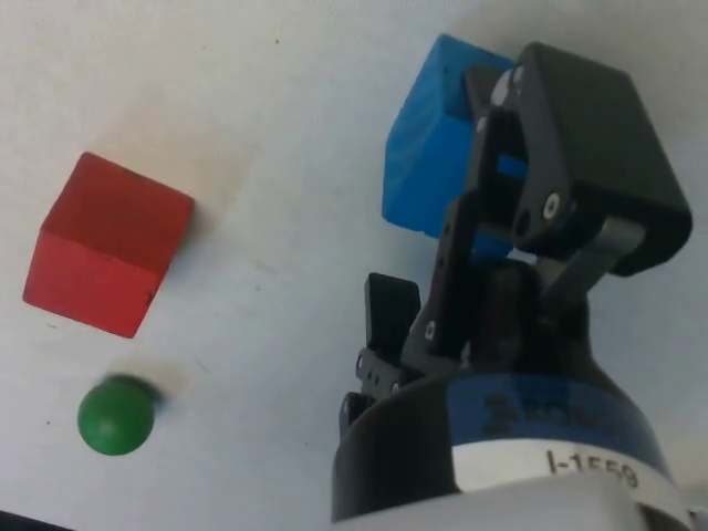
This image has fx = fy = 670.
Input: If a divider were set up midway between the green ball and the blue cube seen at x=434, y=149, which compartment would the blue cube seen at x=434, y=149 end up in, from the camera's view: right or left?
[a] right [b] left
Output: a
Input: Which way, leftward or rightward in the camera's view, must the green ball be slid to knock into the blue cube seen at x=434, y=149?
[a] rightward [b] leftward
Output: a
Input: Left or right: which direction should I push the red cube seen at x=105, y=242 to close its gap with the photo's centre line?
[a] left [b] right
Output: b
